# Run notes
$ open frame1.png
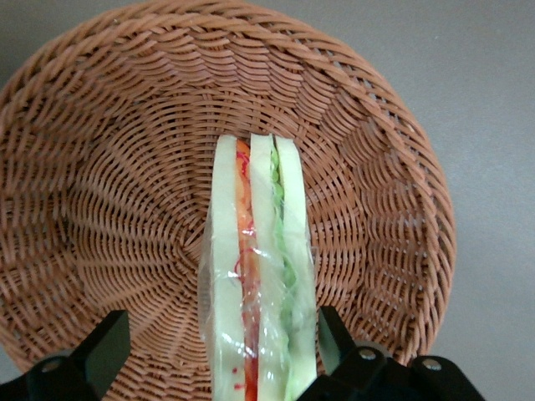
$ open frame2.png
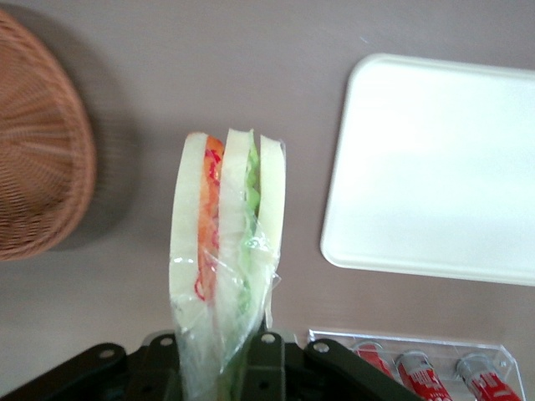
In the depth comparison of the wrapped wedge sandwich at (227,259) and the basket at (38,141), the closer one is the wrapped wedge sandwich.
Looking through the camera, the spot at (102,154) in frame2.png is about 39.8 cm away.
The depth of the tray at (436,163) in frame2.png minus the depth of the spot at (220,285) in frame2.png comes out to 28.3 cm.
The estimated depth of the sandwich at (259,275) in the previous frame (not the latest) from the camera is 14.7 cm.
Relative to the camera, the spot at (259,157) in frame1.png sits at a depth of 17.6 cm.
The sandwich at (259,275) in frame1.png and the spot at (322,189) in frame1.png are 8.7 cm apart.
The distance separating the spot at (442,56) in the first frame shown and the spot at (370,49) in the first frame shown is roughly 4.7 cm.
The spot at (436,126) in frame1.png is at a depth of 21.5 cm.
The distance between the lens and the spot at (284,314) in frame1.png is 14.3 cm.
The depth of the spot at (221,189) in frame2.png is 12.6 cm.
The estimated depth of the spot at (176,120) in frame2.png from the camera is 38.3 cm.
